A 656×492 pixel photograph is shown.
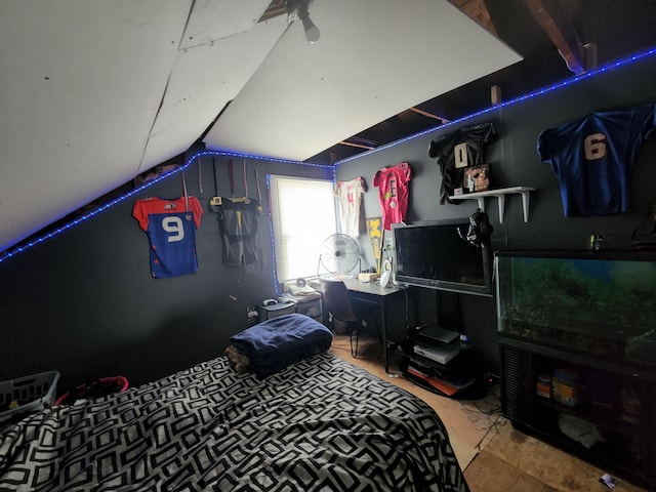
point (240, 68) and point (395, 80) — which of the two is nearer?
point (240, 68)

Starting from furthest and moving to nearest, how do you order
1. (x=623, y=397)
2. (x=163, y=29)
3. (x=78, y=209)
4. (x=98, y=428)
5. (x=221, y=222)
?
1. (x=221, y=222)
2. (x=78, y=209)
3. (x=623, y=397)
4. (x=98, y=428)
5. (x=163, y=29)

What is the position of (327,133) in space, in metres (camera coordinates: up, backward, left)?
(1.13, -2.64, 0.01)

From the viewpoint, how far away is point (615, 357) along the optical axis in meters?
1.42

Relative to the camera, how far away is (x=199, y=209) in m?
2.75

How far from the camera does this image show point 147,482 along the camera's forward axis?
955 millimetres

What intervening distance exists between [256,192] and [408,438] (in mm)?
2829

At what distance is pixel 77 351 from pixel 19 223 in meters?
1.24

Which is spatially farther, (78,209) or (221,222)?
(221,222)

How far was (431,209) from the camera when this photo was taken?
2.73 metres

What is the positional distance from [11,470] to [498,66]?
10.0 feet

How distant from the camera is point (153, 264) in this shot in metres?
2.49

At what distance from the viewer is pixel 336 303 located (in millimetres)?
2830

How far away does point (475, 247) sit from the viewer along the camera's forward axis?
2.11m

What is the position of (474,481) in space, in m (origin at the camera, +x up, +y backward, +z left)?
(-1.31, -1.47, -0.82)

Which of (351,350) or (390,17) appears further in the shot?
(351,350)

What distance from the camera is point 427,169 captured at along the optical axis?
272 cm

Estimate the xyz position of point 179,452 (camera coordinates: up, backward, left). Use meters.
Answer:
(-0.83, -1.06, 0.60)

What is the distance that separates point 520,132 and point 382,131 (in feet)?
4.81

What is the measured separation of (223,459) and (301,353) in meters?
0.72

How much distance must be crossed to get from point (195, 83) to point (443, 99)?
2.14m

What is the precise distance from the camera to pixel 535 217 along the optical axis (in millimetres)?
2031

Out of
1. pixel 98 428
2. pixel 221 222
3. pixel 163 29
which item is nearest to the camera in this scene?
pixel 163 29
